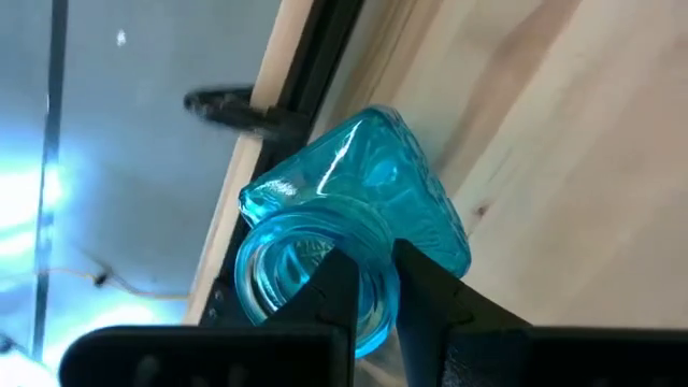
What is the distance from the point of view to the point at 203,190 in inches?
50.08

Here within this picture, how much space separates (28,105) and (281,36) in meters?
1.839

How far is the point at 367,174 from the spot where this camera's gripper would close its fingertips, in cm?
2.9

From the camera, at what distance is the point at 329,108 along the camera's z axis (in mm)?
209

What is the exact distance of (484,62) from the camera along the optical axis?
6.95 inches

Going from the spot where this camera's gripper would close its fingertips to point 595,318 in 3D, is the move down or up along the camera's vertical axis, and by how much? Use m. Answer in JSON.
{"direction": "down", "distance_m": 0.052}

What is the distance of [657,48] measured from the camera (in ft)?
0.506

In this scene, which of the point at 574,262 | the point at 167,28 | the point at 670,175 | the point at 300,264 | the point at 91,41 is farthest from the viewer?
the point at 91,41

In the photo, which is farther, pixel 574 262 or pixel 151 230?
pixel 151 230

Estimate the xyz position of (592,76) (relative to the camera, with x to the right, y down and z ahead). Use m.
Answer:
(0.118, -0.057, 0.165)

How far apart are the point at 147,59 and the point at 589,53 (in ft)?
4.437

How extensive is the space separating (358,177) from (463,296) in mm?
60

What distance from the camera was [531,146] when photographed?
0.182 m

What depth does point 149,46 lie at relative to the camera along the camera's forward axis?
1.158 m

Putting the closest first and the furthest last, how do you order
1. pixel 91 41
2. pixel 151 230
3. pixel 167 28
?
1. pixel 167 28
2. pixel 91 41
3. pixel 151 230

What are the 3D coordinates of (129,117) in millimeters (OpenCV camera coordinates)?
(-810, -295, 1291)

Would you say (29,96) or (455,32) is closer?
(455,32)

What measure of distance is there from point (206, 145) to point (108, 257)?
852 mm

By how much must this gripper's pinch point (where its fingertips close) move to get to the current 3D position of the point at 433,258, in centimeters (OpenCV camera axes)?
(2.0, 0.2, 1.1)

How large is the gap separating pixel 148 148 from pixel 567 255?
1427 mm

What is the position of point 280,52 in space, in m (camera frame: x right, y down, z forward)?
(-0.038, -0.083, 0.199)

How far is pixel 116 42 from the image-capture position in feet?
3.945

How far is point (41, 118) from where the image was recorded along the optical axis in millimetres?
1455

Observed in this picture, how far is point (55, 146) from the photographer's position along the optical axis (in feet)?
4.816

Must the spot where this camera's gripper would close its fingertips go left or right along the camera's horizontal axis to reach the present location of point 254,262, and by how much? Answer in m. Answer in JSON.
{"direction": "left", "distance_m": 0.040}

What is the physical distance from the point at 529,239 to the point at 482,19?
12.1 cm

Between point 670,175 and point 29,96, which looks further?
point 29,96
